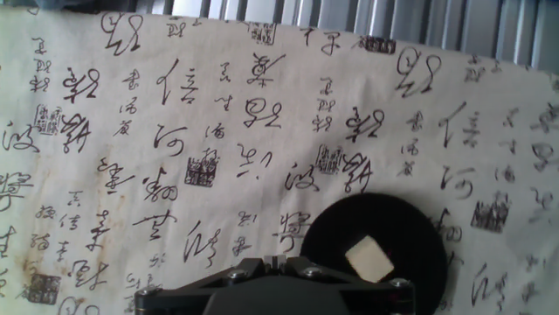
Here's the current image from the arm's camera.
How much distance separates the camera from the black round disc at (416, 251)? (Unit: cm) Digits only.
39.7

